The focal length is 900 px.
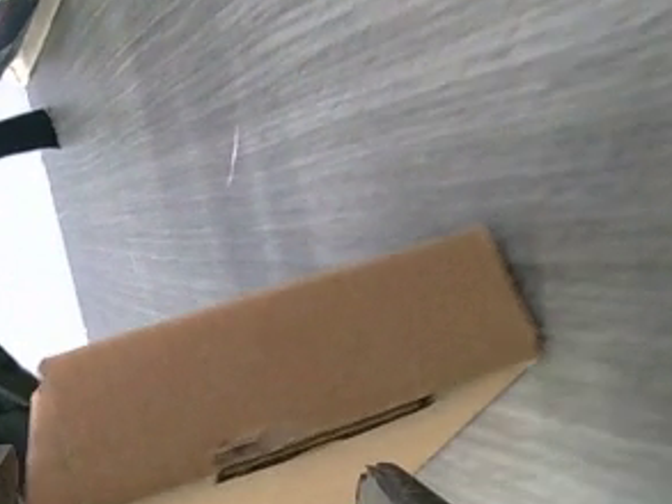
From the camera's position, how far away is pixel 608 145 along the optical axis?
5.42 inches

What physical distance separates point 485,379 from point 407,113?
5.7cm

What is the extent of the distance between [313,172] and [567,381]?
96 mm

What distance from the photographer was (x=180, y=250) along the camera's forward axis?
36.3 centimetres

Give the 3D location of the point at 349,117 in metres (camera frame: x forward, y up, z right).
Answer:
(0.207, 0.029, 0.002)

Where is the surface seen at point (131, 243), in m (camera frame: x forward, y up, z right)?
(0.443, 0.004, -0.102)

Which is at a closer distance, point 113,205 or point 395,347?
point 395,347

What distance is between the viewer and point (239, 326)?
0.158 m

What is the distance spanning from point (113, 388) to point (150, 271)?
0.894 ft

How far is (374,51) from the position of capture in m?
0.192

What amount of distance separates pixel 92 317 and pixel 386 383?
1.631 feet

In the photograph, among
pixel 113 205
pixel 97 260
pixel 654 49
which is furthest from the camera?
pixel 97 260

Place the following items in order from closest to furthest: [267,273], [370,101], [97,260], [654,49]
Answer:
[654,49]
[370,101]
[267,273]
[97,260]

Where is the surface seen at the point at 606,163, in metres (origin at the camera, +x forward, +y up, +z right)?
(0.139, 0.012, 0.038)

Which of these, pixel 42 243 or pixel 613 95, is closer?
pixel 613 95

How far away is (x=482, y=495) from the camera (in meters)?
0.190

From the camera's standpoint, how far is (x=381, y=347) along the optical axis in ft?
0.519

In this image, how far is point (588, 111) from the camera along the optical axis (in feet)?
0.460

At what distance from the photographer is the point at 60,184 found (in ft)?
1.976

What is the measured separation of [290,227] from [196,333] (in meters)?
0.099

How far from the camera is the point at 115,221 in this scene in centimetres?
46.4

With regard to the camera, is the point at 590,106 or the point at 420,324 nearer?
the point at 590,106

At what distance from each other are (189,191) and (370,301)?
185 mm
